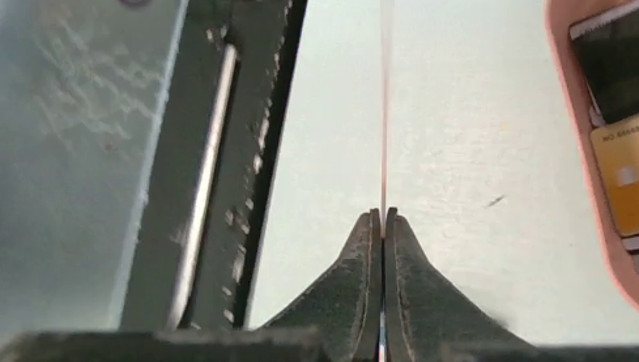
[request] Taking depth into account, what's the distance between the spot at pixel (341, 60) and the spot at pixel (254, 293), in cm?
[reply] Somewhere around 18 cm.
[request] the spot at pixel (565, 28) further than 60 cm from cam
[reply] no
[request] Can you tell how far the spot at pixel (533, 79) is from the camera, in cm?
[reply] Around 31 cm.
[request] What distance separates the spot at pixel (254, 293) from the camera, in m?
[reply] I'd estimate 0.41 m.
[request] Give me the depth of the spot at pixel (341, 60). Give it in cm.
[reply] The camera is 40 cm from the spot at pixel (341, 60).
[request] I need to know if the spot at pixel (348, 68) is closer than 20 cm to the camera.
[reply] no
